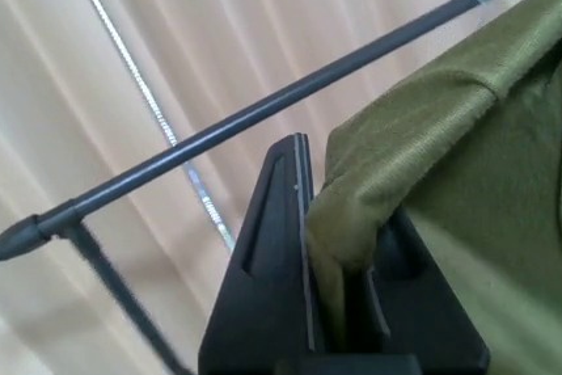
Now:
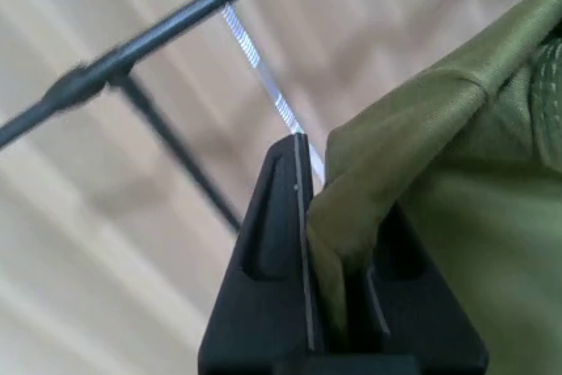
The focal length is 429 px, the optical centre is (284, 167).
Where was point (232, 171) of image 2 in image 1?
[172, 301]
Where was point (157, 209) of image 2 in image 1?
[90, 335]
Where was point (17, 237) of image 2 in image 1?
out of view
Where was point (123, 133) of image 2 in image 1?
[63, 258]
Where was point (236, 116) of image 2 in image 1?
[179, 242]
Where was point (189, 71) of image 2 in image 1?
[137, 201]
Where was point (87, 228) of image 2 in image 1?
[8, 357]
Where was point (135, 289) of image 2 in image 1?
out of view
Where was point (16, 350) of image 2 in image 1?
out of view
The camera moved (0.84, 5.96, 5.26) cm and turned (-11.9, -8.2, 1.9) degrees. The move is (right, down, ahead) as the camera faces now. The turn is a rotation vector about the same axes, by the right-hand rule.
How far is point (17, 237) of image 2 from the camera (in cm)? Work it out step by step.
Match in image 1: out of view, so can't triangulate
Depth by eye ≈ 71.3 cm
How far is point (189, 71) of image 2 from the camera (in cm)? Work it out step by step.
Match in image 1: (137, 201)
Lens distortion: small
Without the rotation = (137, 201) rotated by (11.9, 8.2, -1.9) degrees = (202, 116)
Disparity in y = 116 − 71 = 45 px
Pixels from centre = 116 − 167 = -51 px
Depth = (focal length × move down − pixels from centre × move ahead) / disparity = (429 × 5.96 − (-51) × 5.26) / 45 = (2556.84 − (-268.26)) / 45 = 2825.1 / 45 = 62.8 cm
